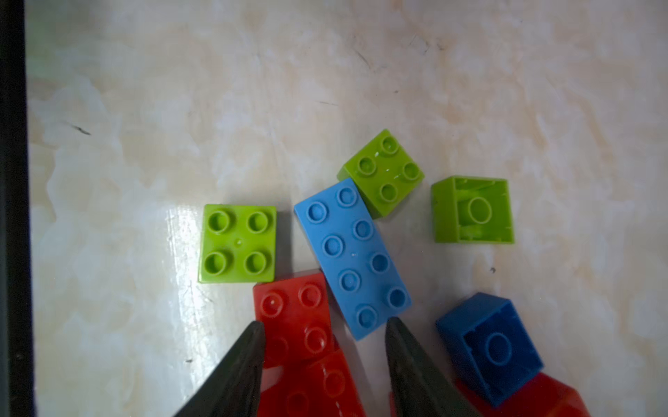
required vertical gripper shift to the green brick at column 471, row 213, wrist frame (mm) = 27 up
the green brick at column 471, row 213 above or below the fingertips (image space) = above
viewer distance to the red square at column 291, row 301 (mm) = 101
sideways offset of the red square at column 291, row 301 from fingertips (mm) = 16 to the left
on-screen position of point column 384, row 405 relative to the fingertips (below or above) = below
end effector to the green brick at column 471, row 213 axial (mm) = 46
